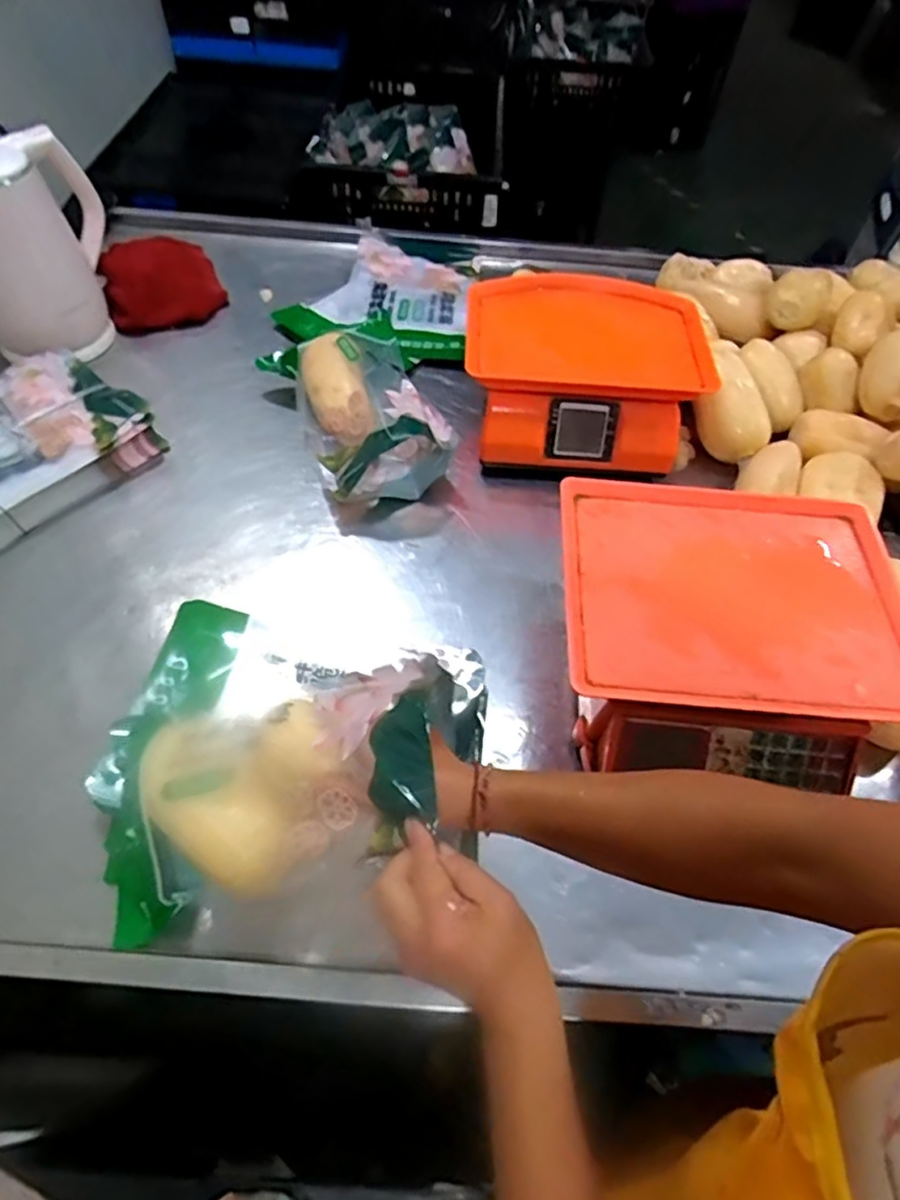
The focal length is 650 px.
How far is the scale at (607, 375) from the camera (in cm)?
81.5
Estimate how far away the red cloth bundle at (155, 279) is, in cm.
94.9
